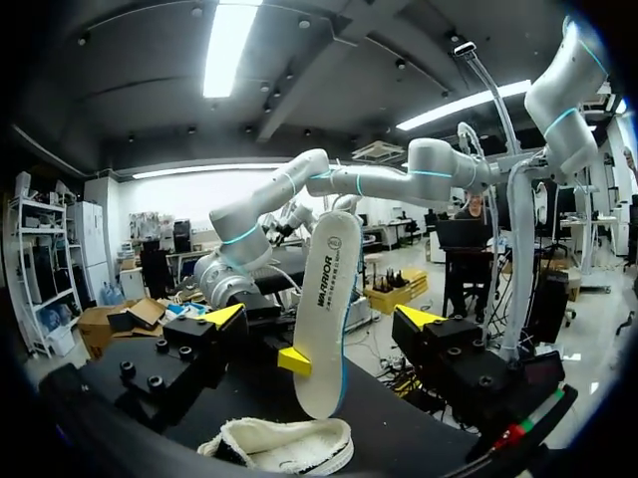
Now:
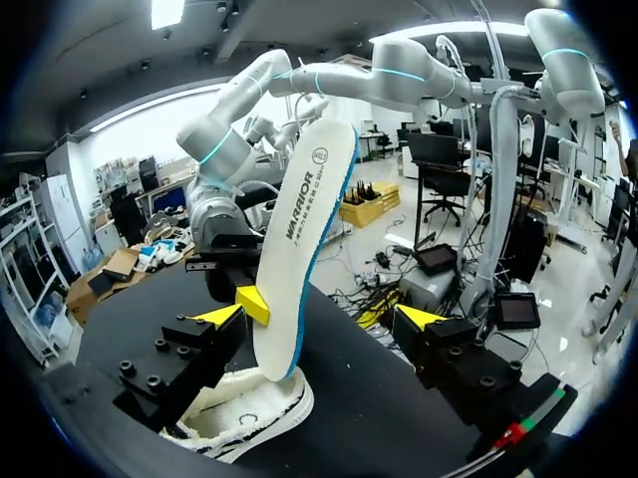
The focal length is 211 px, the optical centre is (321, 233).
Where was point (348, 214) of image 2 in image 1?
[377, 302]
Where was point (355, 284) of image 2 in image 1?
[380, 367]
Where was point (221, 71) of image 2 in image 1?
[261, 150]
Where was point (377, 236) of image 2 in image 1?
hidden
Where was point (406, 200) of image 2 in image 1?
[433, 285]
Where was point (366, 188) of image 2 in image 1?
[395, 276]
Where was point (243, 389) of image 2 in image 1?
[286, 441]
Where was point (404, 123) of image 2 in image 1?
[431, 209]
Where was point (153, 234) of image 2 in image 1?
[183, 295]
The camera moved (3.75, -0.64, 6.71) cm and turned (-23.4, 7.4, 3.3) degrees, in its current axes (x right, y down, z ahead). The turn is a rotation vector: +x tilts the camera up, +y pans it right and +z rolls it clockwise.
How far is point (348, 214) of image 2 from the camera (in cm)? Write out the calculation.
Same point in image 1: (377, 302)
Lens distortion: small
With the camera's turn undone = (377, 302) rotated by (23.4, -7.4, -3.3) degrees = (348, 210)
Shift in y = 210 - 214 = -4 px, too small to triangulate
Estimated depth ≈ 225.5 cm
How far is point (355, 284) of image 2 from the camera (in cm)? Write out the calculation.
Same point in image 1: (380, 367)
Lens distortion: too large to triangulate
Estimated depth ≈ 148.3 cm
